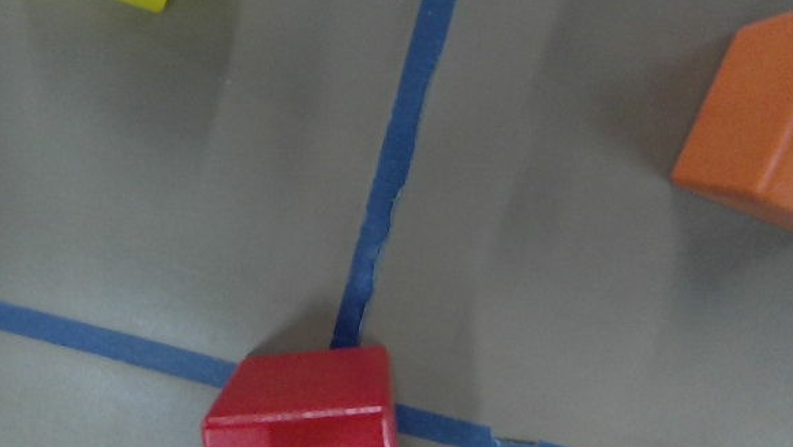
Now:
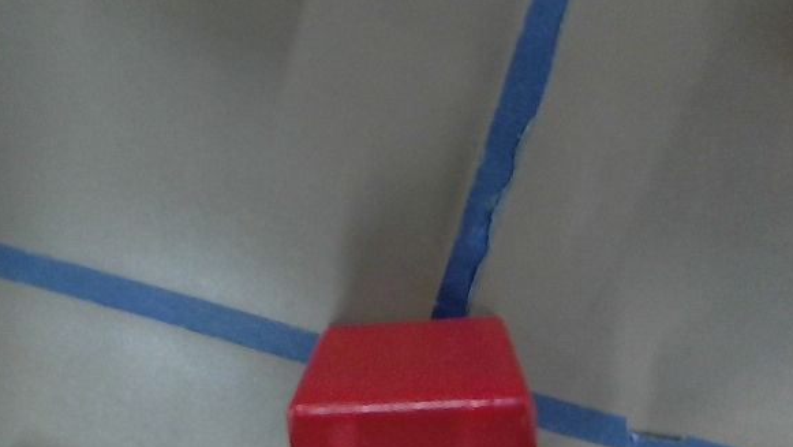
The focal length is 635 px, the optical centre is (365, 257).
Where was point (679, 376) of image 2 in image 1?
[530, 390]
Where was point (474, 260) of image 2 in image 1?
[363, 299]
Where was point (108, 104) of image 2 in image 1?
[58, 176]
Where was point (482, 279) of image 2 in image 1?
[370, 315]
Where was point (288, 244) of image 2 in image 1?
[210, 289]
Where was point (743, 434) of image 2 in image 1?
[585, 436]
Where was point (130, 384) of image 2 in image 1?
[76, 412]
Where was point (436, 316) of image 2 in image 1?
[333, 346]
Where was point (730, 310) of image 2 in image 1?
[567, 336]
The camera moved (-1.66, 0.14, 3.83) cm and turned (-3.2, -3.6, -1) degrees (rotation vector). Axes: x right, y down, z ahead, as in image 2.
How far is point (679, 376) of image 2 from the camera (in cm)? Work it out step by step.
In image 1: (530, 390)
Lens distortion: small
Without the rotation = (530, 390) rotated by (3.2, 3.6, 1) degrees = (569, 359)
Disparity in x = 569 − 679 = -110 px
Pixels from centre = 569 − 365 = 204 px
Depth = (focal length × move right − pixels from centre × move ahead) / disparity = (635 × (-1.66) − 204 × 3.83) / (-110) = (-1054.1 − 781.32) / (-110) = -1835.42 / (-110) = 16.7 cm
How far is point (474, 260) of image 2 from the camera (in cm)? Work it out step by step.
In image 1: (363, 299)
Lens distortion: small
Without the rotation = (363, 299) rotated by (3.2, 3.6, 1) degrees = (402, 264)
Disparity in x = 402 − 474 = -72 px
Pixels from centre = 402 − 365 = 37 px
Depth = (focal length × move right − pixels from centre × move ahead) / disparity = (635 × (-1.66) − 37 × 3.83) / (-72) = (-1054.1 − 141.71) / (-72) = -1195.81 / (-72) = 16.6 cm
